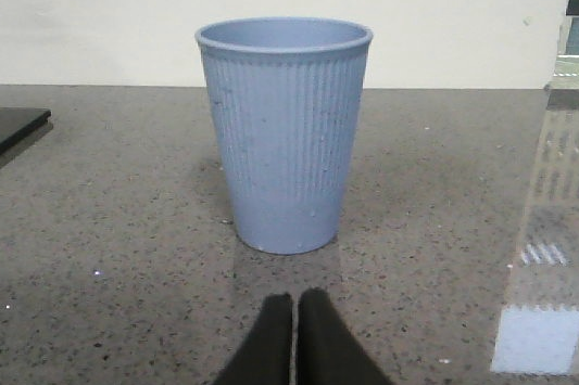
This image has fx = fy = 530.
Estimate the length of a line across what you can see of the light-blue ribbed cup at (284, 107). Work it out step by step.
Physical span ≈ 12.5 cm
Endpoints: (284, 17), (284, 253)
Span in pixels = 253 - 17 = 236 px
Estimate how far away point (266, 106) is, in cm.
22.7
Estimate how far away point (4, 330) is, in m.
0.221
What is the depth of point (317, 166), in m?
0.246
